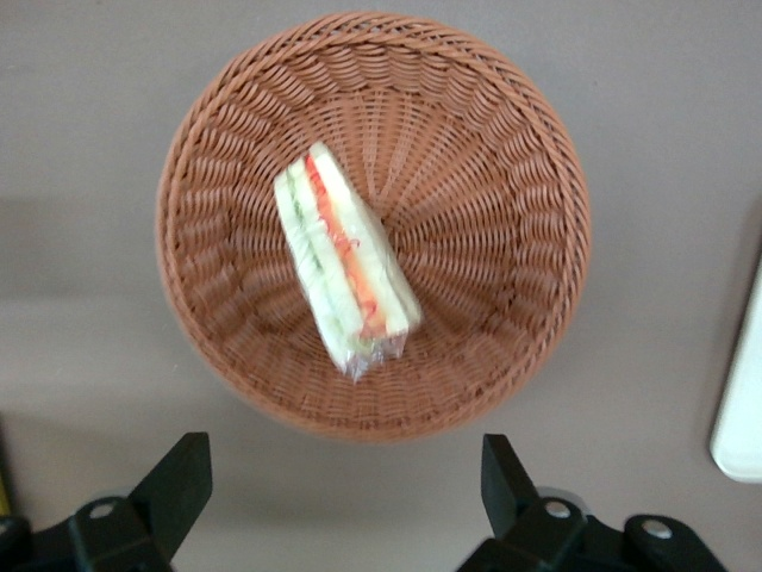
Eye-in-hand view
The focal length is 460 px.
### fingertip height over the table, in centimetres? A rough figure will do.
The drop is 22 cm.

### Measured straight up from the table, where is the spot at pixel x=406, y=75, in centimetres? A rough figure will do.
Its height is 3 cm.

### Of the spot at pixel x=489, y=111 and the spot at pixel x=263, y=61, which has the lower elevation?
It's the spot at pixel x=489, y=111.

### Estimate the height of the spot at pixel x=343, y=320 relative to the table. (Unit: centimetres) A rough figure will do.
Its height is 12 cm.

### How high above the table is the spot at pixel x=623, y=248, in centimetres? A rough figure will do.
Its height is 0 cm.

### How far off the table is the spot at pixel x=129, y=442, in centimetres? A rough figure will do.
Its height is 0 cm.

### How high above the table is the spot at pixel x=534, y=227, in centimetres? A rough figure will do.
It's 3 cm up.

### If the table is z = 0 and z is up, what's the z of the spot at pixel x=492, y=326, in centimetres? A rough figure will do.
It's 2 cm up.

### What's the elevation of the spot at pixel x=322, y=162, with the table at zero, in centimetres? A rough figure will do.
Its height is 5 cm.

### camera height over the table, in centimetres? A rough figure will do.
The camera is at 36 cm.

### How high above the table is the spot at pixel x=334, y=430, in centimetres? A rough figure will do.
It's 6 cm up.

